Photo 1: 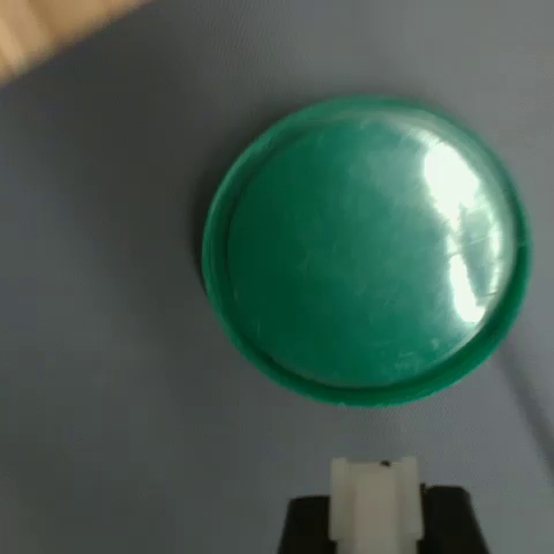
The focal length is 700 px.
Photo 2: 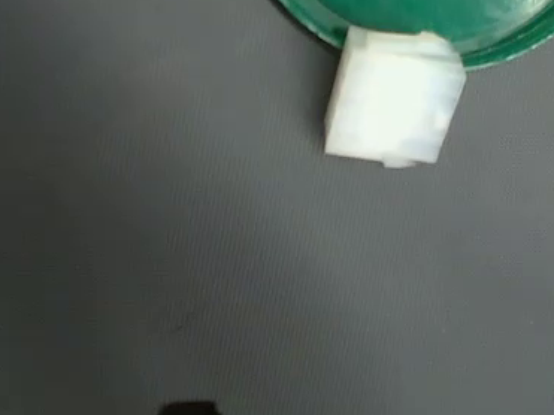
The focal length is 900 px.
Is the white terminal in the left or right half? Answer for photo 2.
right

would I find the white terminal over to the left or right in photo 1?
right

